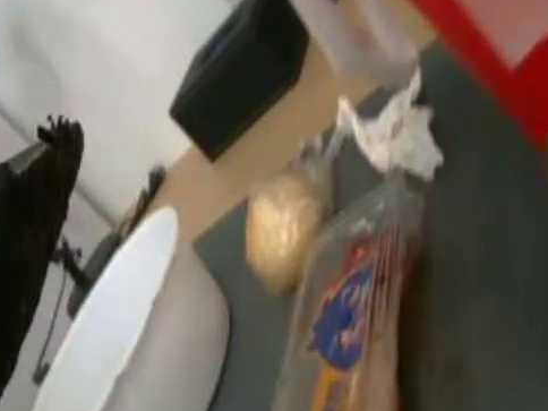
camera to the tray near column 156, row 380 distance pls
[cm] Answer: ~45.2 cm
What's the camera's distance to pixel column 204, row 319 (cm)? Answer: ~50.0 cm
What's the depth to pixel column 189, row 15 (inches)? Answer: ~35.1 in
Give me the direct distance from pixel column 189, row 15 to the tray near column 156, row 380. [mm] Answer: ~558 mm
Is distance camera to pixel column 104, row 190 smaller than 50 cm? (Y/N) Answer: N
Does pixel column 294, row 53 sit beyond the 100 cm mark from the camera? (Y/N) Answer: N
